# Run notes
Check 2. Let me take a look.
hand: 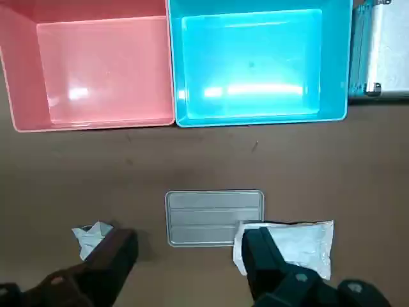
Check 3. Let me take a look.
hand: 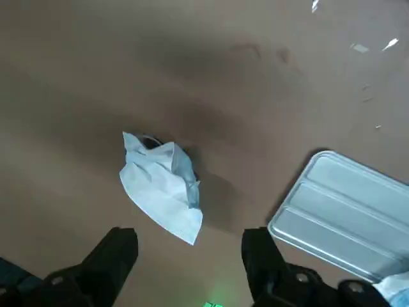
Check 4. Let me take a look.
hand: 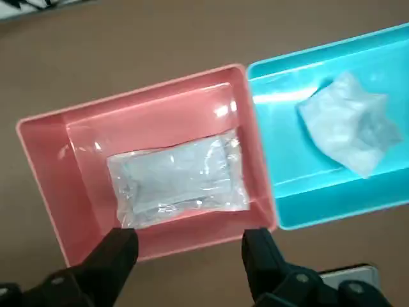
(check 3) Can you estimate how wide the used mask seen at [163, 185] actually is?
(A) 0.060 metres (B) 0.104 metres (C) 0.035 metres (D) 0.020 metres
B

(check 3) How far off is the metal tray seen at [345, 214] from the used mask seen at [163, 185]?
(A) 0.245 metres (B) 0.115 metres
A

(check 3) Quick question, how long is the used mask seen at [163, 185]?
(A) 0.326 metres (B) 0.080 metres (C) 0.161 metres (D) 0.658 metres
C

